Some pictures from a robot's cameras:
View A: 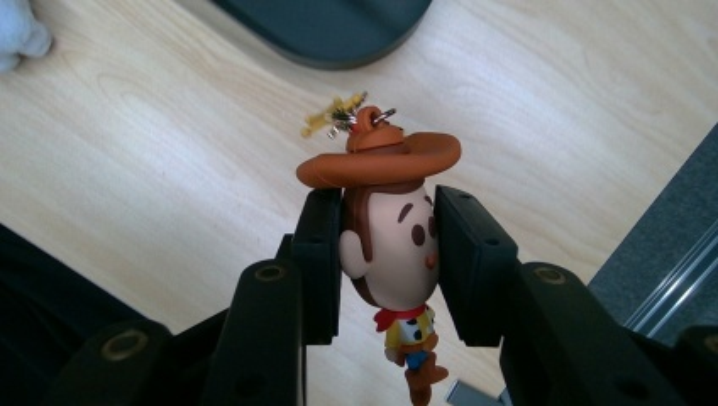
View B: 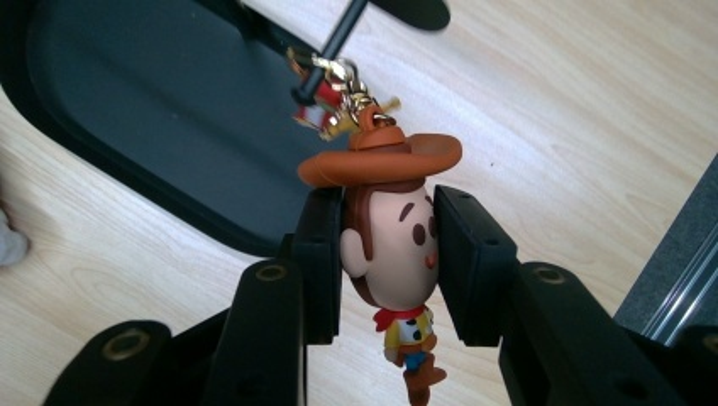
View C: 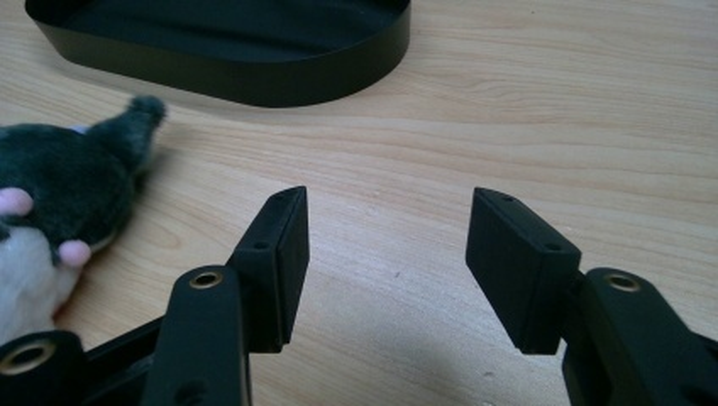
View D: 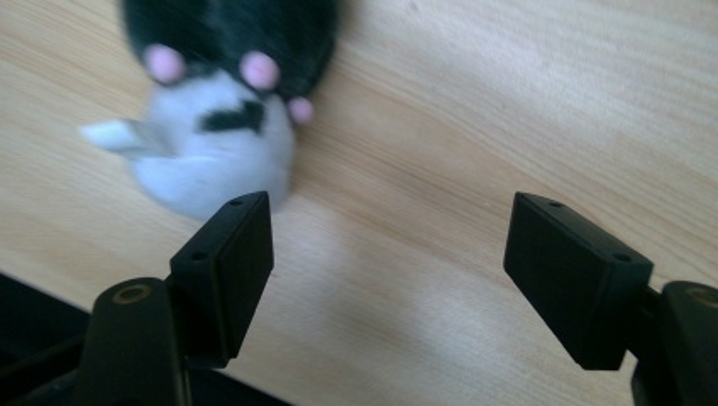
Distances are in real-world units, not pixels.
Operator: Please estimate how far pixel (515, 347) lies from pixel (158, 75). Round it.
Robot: I get 17cm.
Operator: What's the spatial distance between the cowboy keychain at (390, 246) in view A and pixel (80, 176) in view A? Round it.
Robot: Around 29cm.
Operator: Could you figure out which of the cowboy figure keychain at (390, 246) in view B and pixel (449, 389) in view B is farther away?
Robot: Pixel (449, 389) in view B lies farther out.
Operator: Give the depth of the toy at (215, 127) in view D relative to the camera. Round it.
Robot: It's roughly 9cm from the lens.
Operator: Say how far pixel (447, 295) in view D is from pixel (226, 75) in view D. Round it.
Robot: Best guess: 12cm.
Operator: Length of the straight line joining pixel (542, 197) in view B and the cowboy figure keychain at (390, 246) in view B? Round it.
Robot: It's about 25cm.
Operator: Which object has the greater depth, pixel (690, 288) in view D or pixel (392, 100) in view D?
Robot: Pixel (392, 100) in view D.
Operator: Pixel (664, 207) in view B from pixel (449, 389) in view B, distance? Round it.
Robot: Approximately 23cm.
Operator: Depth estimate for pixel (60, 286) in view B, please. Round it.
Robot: The camera is 29cm from pixel (60, 286) in view B.
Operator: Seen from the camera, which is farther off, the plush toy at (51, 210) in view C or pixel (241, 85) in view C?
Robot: Pixel (241, 85) in view C, it's more distant.
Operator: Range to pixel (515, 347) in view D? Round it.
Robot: Around 16cm.
